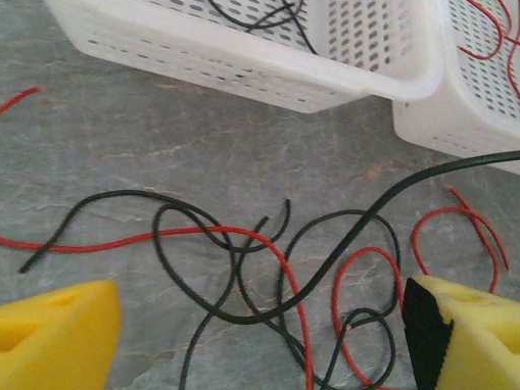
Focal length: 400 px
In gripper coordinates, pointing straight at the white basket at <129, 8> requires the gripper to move up.
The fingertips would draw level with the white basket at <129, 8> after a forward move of 12.4 cm.
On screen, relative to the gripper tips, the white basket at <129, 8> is higher.
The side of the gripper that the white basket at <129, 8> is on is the left.
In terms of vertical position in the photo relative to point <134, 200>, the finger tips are further down.
